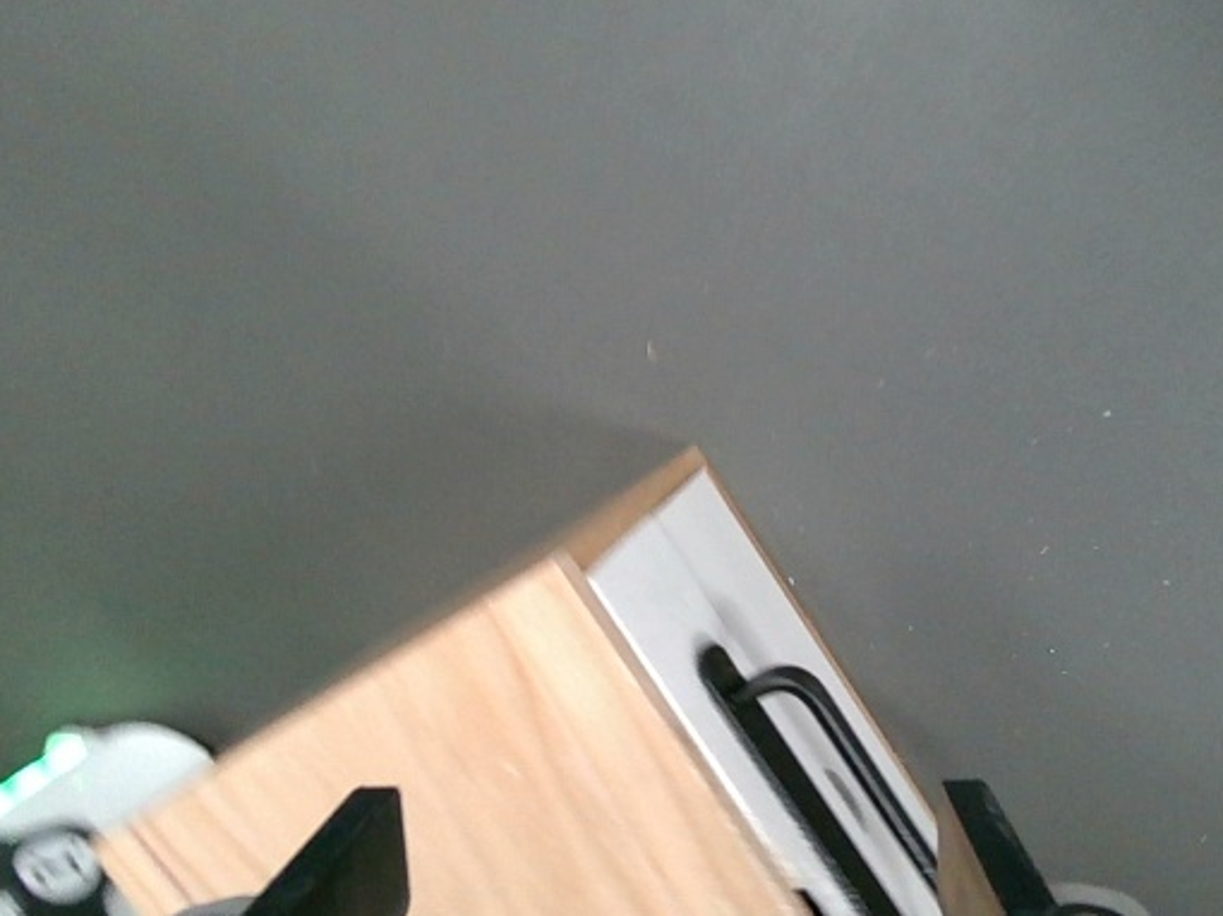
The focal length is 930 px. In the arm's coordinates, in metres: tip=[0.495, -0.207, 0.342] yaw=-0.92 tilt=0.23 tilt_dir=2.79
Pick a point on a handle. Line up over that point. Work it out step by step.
Handle: at (823, 809)
Going straight down, the gripper lands at: (842, 474)
Error right in the picture ≈ 0.006 m, ignoring height (the point only appears left of the landing spot because of the viewpoint)
Error up in the picture ≈ -0.109 m
Picture right, in the arm's axes = (cos(yaw), sin(yaw)) = (cos(-0.92), sin(-0.92)) = (0.606, -0.796)
Picture up, in the arm's axes = (-sin(yaw), cos(yaw)) = (0.796, 0.606)
Move = error right · picture right + error up · picture up = 0.006 · (0.606, -0.796) + (-0.109) · (0.796, 0.606) = (-0.083, -0.071) m
New position = tip + move = (0.495, -0.207) + (-0.083, -0.071) = (0.412, -0.278) m
Distance to move = √((-0.083)² + (-0.071)²) = 0.109 m
Already lined up (within 0.02 m)? 0.109 ≥ 0.02, so no
